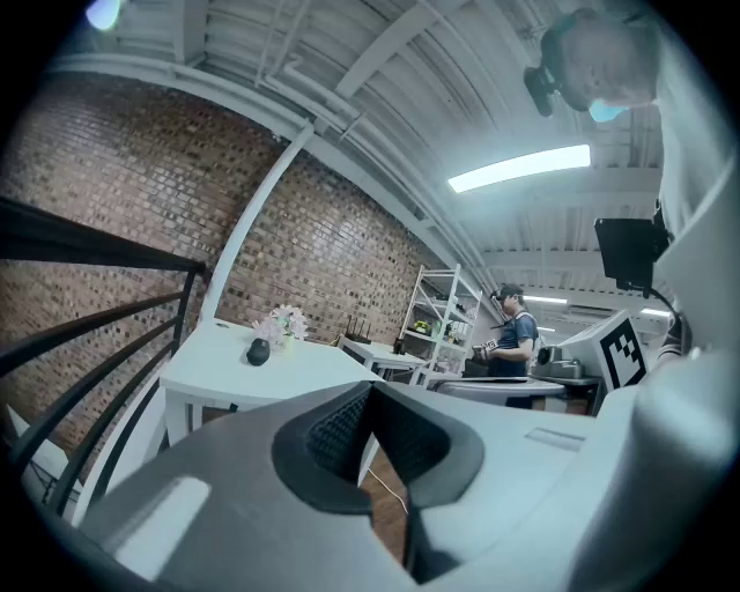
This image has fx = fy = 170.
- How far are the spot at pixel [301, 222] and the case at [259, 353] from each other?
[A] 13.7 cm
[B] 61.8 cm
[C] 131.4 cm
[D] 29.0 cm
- C
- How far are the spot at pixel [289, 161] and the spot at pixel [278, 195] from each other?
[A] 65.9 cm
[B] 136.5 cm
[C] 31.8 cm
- C
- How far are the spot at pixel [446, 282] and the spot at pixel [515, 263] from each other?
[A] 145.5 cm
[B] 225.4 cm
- A
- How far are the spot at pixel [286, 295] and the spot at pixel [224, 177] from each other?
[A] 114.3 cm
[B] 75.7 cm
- A
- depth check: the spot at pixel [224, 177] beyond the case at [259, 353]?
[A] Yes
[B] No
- A
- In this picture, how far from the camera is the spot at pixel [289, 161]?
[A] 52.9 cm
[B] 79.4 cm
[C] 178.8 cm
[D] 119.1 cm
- D
